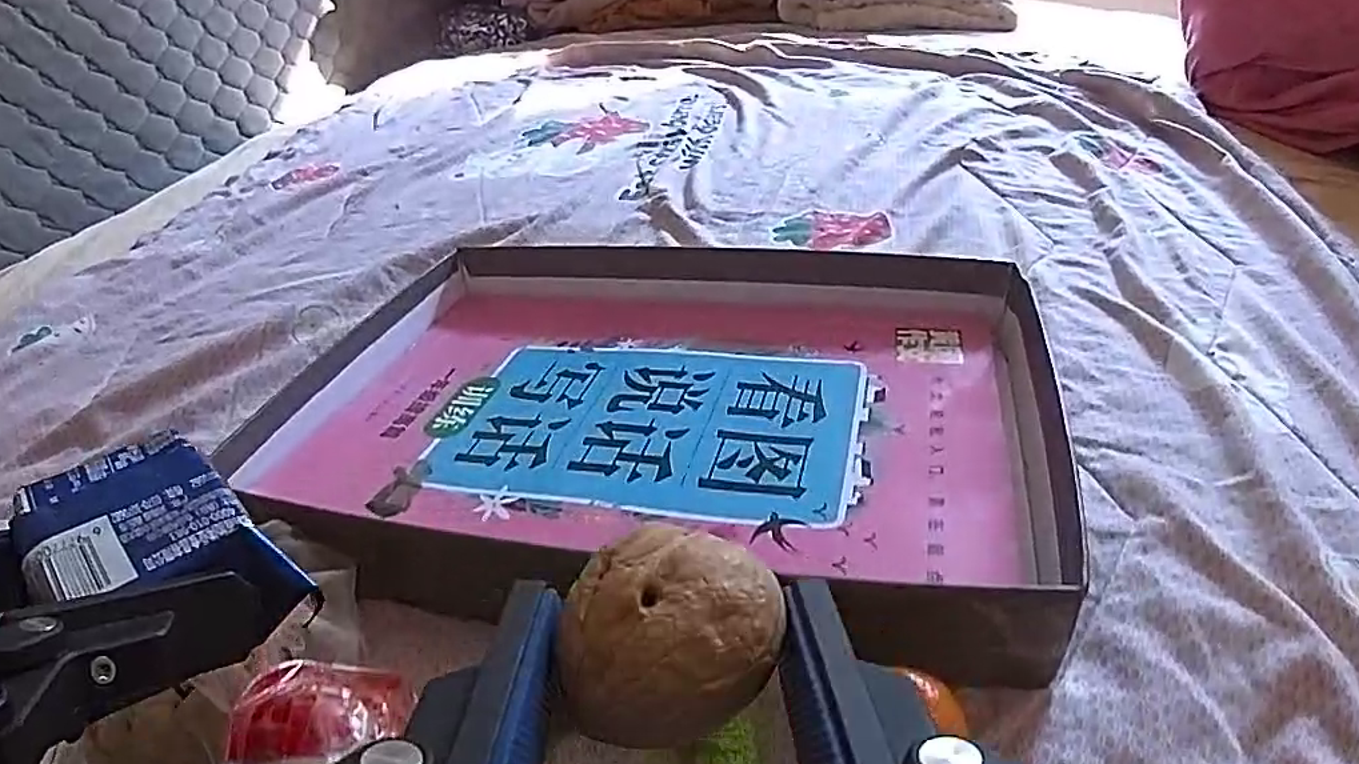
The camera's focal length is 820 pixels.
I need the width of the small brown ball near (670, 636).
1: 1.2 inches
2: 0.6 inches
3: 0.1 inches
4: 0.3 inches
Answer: 1: 1.2 inches
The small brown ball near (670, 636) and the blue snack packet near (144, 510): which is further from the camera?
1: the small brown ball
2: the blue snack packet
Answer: 2: the blue snack packet
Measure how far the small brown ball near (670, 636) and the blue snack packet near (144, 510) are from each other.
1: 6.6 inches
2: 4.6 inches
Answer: 2: 4.6 inches
